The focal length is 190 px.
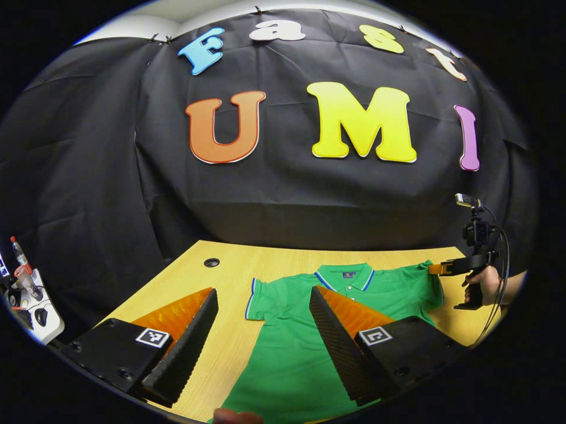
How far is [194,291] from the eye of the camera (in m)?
0.40

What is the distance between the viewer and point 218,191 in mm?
617

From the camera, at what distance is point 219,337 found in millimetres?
264

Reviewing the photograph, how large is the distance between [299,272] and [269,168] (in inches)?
14.29

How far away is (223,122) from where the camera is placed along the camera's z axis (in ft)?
1.81

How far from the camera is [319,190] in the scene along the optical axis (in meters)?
0.56

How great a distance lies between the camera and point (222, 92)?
521 millimetres

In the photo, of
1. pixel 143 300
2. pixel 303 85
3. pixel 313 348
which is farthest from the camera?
pixel 303 85

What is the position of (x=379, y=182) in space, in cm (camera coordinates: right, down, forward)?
(29.1, -10.1, 50.9)

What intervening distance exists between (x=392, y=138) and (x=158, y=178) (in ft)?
2.80

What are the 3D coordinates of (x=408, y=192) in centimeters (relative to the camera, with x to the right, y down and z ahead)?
(39.2, -7.1, 48.9)

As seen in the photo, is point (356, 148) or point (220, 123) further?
point (220, 123)

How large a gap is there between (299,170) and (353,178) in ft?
0.54

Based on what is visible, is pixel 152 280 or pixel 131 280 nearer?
pixel 152 280

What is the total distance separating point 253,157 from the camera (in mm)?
568

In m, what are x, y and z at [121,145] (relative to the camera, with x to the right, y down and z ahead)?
(-0.623, -0.309, 0.489)

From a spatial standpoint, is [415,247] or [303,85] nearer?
[303,85]

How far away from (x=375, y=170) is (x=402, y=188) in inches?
4.28

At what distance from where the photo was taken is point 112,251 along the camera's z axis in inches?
19.56

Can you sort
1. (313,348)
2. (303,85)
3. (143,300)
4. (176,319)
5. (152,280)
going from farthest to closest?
(303,85) > (152,280) > (143,300) > (313,348) > (176,319)

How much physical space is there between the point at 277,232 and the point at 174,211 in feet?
1.42

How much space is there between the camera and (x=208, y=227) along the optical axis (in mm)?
673

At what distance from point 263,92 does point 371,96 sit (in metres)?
0.35
